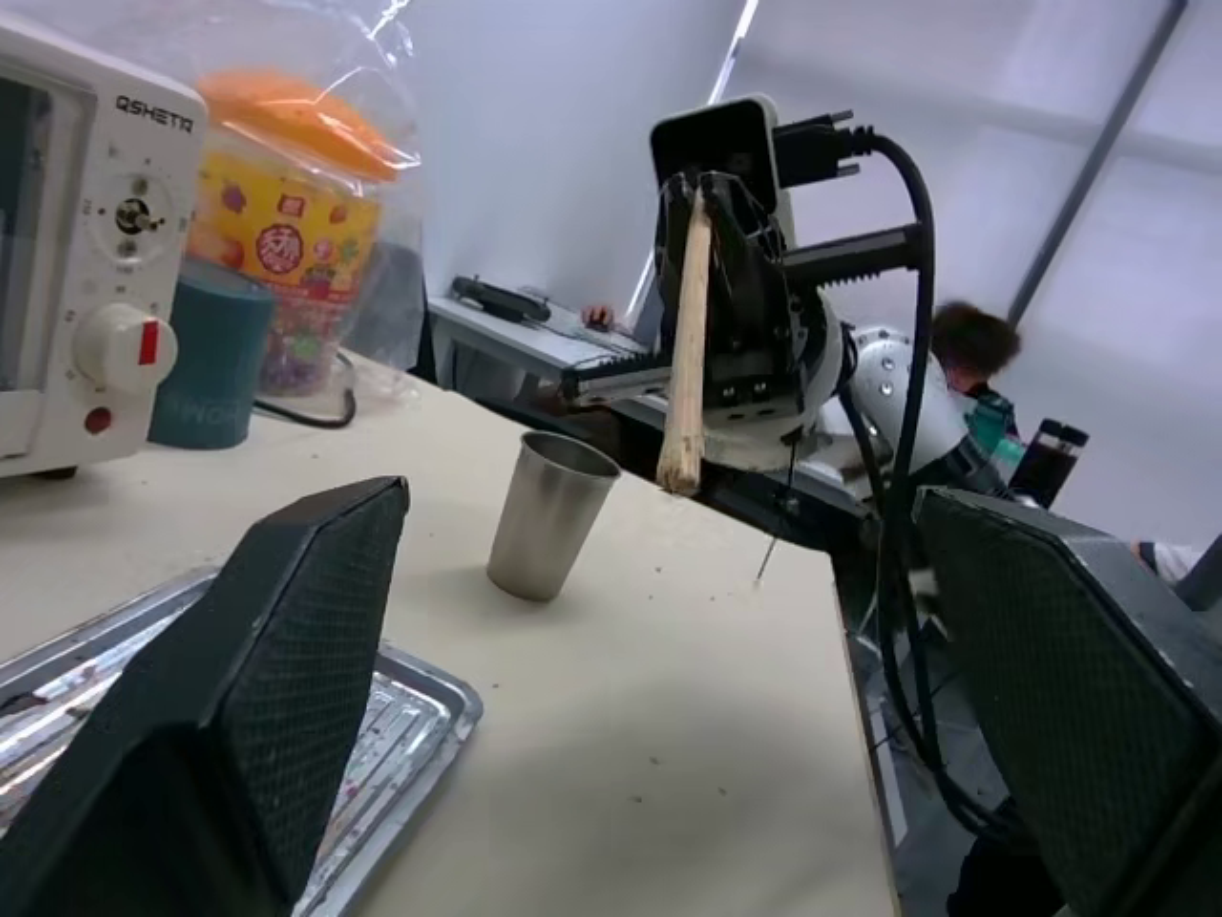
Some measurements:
* **cup (x, y):** x=552, y=512
